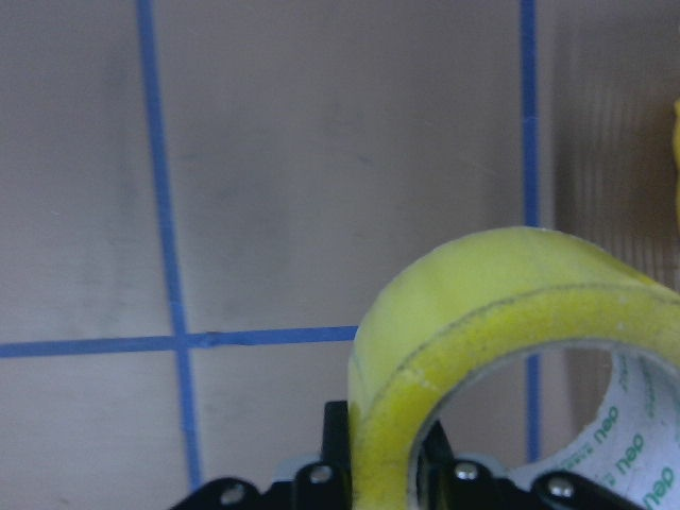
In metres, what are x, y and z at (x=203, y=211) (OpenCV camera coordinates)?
(-0.088, -0.029, 0.314)

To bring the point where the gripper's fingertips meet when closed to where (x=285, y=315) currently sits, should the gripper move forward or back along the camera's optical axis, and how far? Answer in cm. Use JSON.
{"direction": "forward", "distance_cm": 16.6}

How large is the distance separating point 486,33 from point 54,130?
0.895ft

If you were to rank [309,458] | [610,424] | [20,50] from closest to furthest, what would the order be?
[309,458] → [610,424] → [20,50]

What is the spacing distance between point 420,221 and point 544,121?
0.10 meters

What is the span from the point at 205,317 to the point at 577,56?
28.9 cm

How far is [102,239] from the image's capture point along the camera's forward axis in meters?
0.32

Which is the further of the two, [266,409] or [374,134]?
[266,409]

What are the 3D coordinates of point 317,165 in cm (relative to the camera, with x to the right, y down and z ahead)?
(-1.5, -5.8, 31.2)

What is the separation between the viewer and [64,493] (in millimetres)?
340

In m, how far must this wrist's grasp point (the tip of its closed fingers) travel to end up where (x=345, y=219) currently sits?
0.18

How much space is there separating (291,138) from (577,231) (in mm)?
196

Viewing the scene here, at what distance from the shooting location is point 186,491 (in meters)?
0.34

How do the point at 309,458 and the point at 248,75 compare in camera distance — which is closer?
the point at 309,458

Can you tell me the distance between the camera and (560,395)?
34.2 cm

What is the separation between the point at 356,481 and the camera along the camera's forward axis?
0.13m

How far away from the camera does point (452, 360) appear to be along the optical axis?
11.5cm

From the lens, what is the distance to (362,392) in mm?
130

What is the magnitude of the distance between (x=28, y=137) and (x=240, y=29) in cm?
14.7

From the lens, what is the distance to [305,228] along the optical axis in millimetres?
318

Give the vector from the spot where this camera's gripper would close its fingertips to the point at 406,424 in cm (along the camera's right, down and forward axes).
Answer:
(0.4, -1.6, -3.9)

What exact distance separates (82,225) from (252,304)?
4.66 inches

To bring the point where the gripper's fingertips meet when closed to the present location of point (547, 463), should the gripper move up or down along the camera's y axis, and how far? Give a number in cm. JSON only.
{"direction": "down", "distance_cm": 1.9}

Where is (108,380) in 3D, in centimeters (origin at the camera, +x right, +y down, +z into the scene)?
(-15.5, 8.3, 32.9)

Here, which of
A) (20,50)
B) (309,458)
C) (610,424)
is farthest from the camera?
(20,50)

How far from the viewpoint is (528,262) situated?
12.2 centimetres

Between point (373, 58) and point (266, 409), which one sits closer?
point (373, 58)
